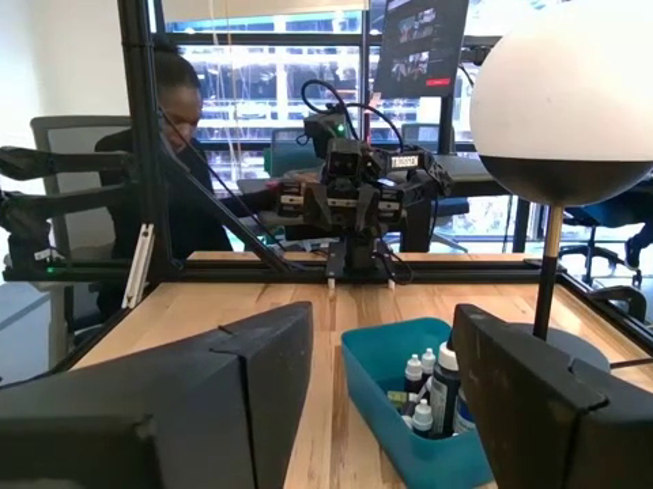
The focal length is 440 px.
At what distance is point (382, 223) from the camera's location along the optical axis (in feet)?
2.15

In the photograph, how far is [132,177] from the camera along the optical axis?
0.75 metres

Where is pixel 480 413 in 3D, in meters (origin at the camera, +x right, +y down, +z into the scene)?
(0.031, 0.034, 0.088)

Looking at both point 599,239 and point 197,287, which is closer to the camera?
point 197,287

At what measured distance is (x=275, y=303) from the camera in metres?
0.71

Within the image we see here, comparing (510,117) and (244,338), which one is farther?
(510,117)

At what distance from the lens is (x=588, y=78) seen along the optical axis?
14.26 inches

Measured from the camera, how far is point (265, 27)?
314.2cm

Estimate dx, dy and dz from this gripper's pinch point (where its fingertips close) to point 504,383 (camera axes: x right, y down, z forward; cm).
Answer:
(1.6, 0.6, -3.2)

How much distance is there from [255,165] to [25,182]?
2.67 m

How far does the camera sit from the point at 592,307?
671mm

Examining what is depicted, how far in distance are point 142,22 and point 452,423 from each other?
70.0 cm

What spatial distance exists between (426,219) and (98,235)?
2.211ft

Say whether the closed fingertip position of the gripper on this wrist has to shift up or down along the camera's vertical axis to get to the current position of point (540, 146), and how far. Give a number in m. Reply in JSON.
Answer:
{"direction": "up", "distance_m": 0.108}

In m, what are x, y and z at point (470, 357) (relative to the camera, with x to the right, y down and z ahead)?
(0.031, 0.024, 0.092)

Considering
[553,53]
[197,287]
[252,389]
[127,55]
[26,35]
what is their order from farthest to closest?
[26,35]
[197,287]
[127,55]
[553,53]
[252,389]

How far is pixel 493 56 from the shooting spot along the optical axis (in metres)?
0.41

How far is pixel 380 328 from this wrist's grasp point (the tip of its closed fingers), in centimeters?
38.6

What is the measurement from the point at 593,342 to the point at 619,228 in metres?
3.07

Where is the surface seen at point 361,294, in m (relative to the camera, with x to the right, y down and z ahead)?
(0.060, 0.084, 0.743)

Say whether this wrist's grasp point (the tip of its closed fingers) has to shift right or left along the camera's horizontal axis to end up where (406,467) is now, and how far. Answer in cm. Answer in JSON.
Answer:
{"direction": "right", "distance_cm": 4.9}

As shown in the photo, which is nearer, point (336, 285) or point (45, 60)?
point (336, 285)

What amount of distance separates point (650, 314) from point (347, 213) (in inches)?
107.54

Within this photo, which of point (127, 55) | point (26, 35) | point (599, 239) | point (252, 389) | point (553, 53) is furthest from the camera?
point (599, 239)

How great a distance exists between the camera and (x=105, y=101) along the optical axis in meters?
3.04

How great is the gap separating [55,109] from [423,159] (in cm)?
307.4

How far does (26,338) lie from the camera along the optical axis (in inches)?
91.82
